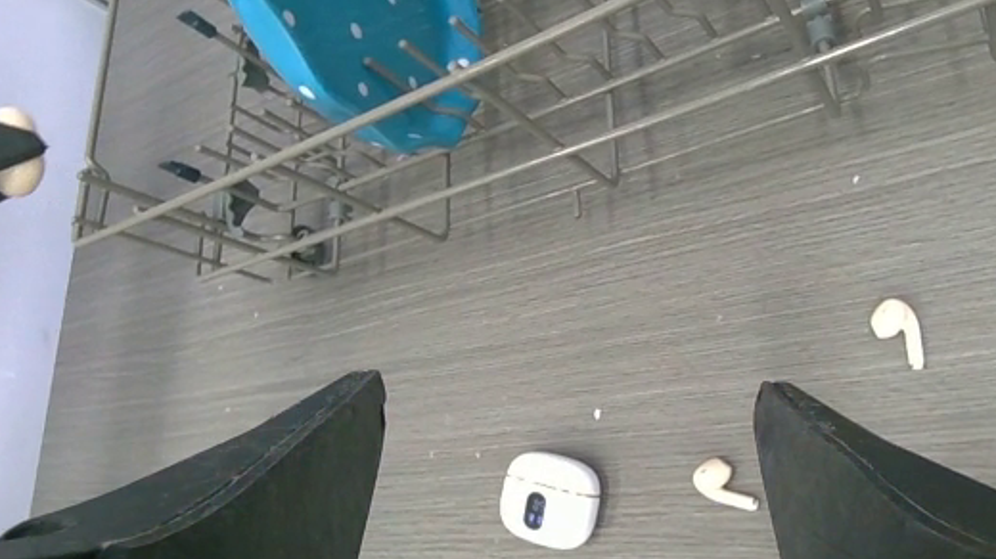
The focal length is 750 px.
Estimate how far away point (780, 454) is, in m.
0.13
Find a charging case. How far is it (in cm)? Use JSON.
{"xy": [552, 491], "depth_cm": 37.2}
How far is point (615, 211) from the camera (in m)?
0.42
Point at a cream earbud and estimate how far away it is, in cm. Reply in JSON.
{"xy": [16, 180], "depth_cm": 46.1}
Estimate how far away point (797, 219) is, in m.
0.36
